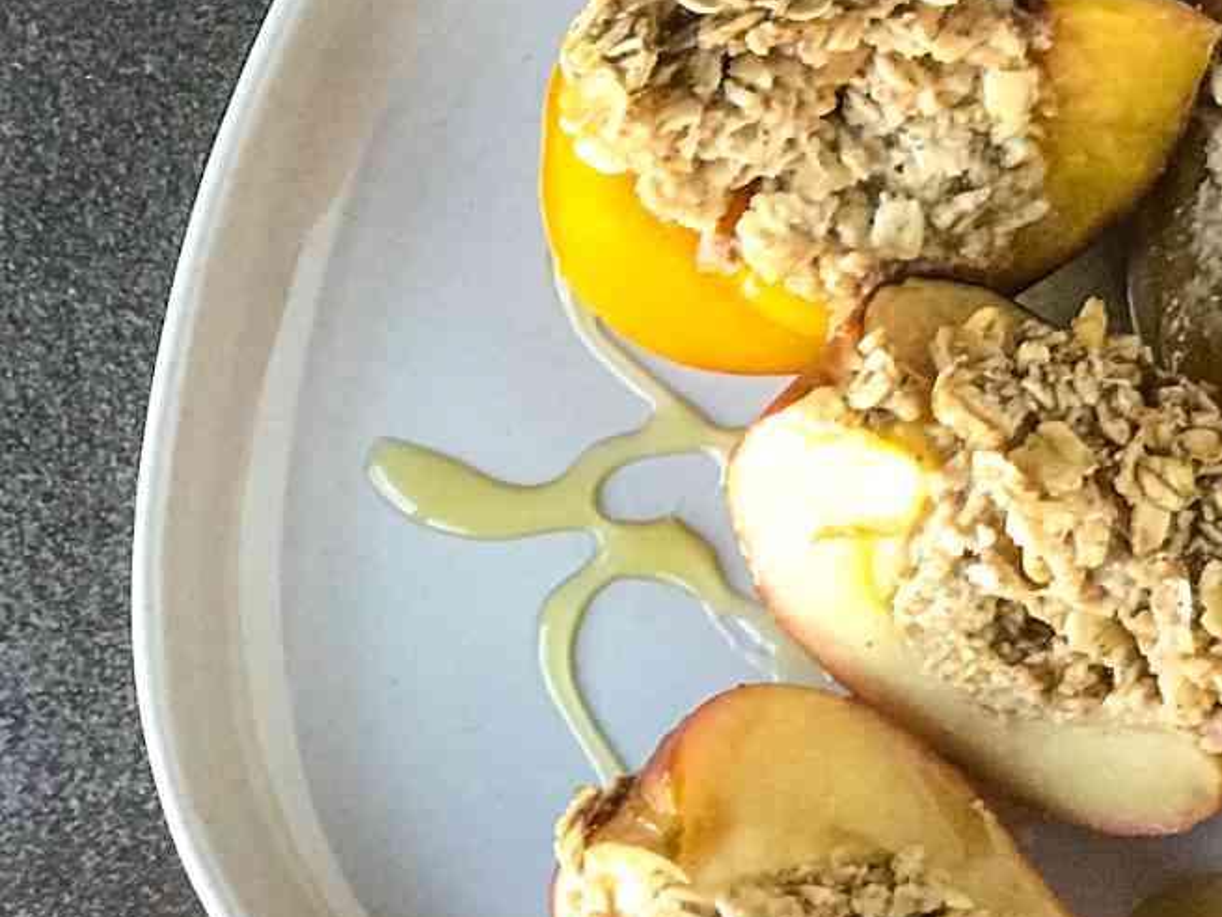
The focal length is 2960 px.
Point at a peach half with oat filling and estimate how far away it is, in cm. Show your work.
Location: (852, 103)
Opposite edges: (543, 194), (1189, 6)
Apparent size = √((1189 - 543)² + (194 - 6)²) = 673 px
Physical size ≈ 6.7 cm
Distance from the camera = focal length × physical size / apparent size = 2960 × 6.7 / 673 = 29.5 cm
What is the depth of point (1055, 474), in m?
0.28
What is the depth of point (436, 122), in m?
0.33
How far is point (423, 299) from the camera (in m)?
0.33
